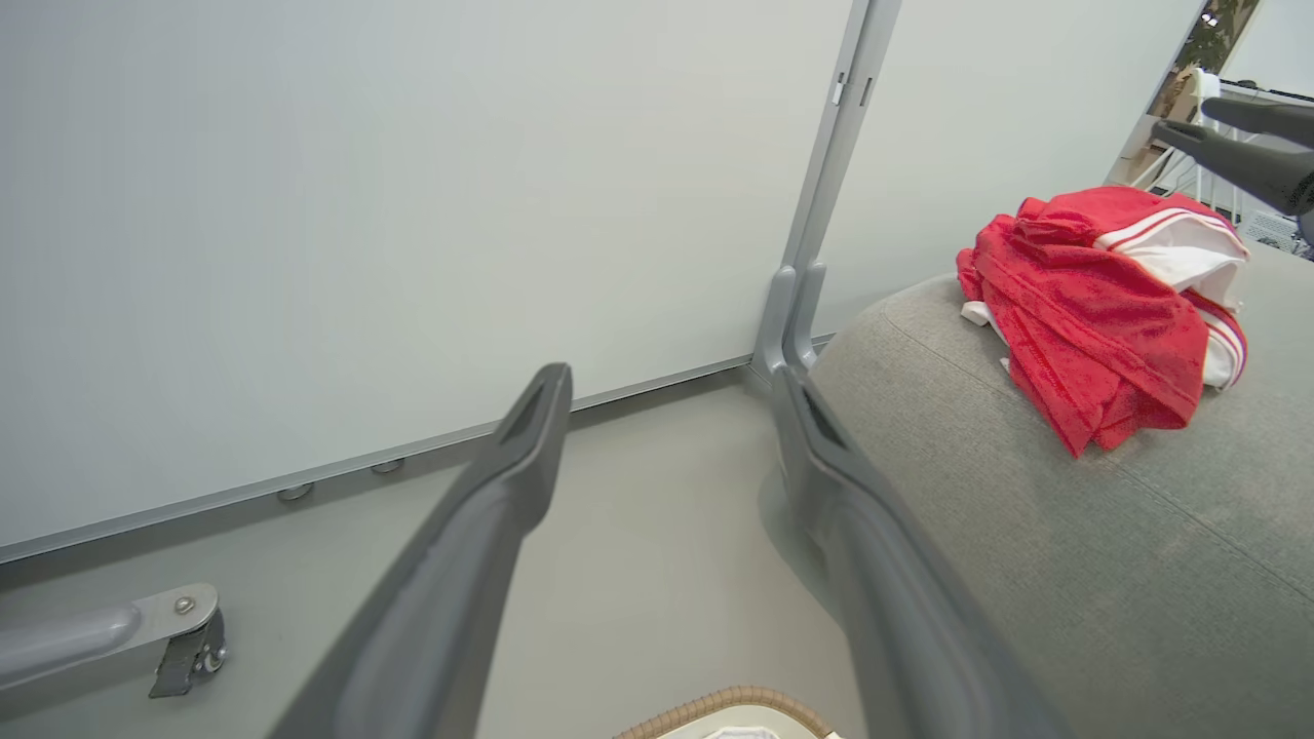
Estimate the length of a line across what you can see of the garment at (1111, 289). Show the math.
Physical span ~ 17.7 cm
Edges: (1048, 203), (1197, 405)
Apparent span = sqrt((1197 - 1048)**2 + (405 - 203)**2) = 251 px
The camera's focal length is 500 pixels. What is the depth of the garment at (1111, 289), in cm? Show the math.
Depth = focal length * physical span / apparent span = 500 * 17.7 / 251 = 35.3 cm
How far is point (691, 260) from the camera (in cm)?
65.4
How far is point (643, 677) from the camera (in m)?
0.481
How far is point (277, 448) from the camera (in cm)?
49.7
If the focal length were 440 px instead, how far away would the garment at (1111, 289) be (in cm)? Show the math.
Depth = focal length * physical span / apparent span = 440 * 17.7 / 251 = 31.0 cm
